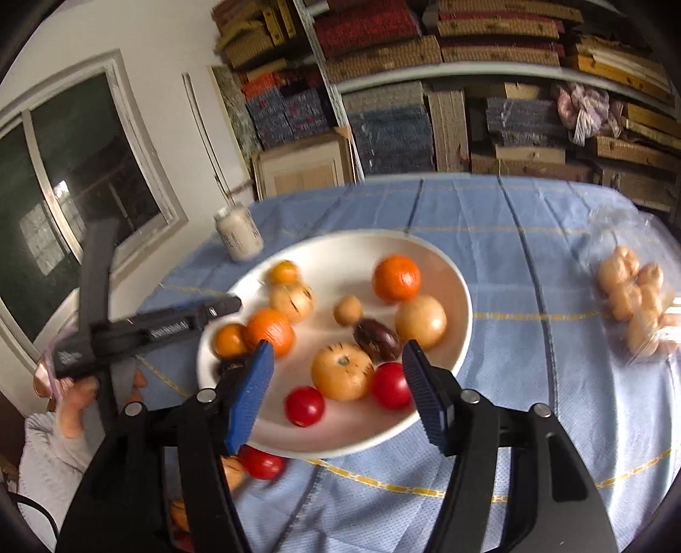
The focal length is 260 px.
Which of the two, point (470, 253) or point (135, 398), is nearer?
point (135, 398)

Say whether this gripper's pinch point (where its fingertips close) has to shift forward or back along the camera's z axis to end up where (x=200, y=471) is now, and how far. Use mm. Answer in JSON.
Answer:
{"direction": "back", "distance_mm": 90}

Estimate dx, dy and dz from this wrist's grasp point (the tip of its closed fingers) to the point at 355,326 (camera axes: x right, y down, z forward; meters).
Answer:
(0.013, -0.002, 0.063)

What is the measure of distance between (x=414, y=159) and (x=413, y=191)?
813 mm

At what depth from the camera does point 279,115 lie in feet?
4.263

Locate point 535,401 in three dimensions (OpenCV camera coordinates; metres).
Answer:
(0.146, 0.089, 0.134)

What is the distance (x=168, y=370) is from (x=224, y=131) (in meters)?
1.478

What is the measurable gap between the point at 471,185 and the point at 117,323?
1.797 ft

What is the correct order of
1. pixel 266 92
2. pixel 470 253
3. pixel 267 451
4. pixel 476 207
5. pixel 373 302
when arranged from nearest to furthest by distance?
pixel 267 451, pixel 373 302, pixel 470 253, pixel 476 207, pixel 266 92

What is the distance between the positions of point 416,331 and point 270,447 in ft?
0.434

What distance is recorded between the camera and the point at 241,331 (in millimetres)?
233

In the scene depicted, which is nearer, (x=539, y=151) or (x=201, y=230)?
(x=539, y=151)

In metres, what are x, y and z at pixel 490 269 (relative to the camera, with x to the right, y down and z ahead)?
(0.171, -0.012, 0.254)

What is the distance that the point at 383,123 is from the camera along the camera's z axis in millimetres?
1071

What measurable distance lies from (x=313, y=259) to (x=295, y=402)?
19.4cm

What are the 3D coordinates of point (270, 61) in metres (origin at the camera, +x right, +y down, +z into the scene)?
(-0.401, -1.343, 1.151)

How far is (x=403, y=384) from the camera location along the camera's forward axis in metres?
0.152

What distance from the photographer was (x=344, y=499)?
12.8 centimetres

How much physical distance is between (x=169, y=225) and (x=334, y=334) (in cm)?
134.8

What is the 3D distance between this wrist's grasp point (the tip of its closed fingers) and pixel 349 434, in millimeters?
66

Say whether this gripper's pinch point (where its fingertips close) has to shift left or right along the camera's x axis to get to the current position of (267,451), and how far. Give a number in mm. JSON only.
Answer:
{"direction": "left", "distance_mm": 45}

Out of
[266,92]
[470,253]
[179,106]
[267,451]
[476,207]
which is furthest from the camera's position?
[266,92]

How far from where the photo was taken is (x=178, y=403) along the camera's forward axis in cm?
22.5

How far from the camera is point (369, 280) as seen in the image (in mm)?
286

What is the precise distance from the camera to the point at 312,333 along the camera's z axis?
0.820 ft

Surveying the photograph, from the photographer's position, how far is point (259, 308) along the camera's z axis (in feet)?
0.983

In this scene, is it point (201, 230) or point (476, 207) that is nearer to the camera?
point (476, 207)
